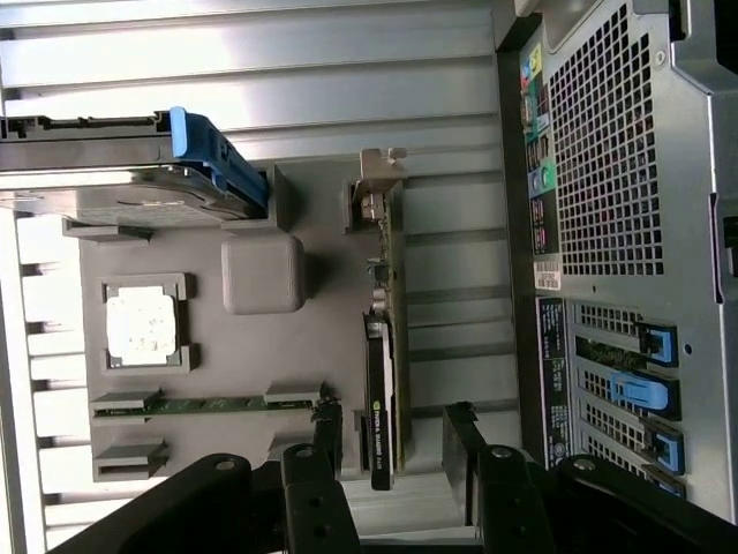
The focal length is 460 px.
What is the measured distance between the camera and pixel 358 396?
1.013ft

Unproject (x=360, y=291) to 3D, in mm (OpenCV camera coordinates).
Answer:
(-5, 6, 307)

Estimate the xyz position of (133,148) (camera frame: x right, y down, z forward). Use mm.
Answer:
(-81, -46, 155)

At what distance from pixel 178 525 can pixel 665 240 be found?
0.591 ft

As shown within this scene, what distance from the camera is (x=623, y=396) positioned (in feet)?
0.622

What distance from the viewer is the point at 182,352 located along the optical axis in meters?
0.293

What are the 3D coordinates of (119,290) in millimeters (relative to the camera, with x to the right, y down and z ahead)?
(-159, 5, 289)

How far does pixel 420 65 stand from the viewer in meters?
0.308

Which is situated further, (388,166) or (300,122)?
(300,122)

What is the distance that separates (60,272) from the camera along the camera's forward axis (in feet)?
1.013

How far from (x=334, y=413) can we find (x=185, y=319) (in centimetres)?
19.7

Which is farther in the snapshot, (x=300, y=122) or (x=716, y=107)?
(x=300, y=122)

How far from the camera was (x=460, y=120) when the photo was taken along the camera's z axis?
309 millimetres

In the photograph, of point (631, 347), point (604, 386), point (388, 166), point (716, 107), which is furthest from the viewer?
point (604, 386)

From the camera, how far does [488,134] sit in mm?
309

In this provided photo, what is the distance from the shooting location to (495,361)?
31.3cm

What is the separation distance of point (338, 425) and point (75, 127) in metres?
0.135

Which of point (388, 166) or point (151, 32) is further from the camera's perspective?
point (151, 32)

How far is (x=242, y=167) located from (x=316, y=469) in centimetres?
15.9

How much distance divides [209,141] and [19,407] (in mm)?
276

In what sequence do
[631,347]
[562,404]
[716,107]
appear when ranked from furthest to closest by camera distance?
[562,404] → [631,347] → [716,107]

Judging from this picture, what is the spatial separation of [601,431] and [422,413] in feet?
0.366

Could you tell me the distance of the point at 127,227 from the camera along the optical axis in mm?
273
